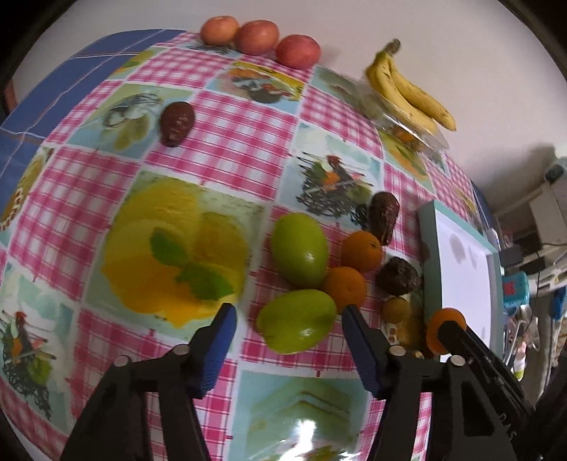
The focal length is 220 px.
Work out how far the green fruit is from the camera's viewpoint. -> Somewhere near 0.118 meters.
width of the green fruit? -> Around 0.048 meters across.
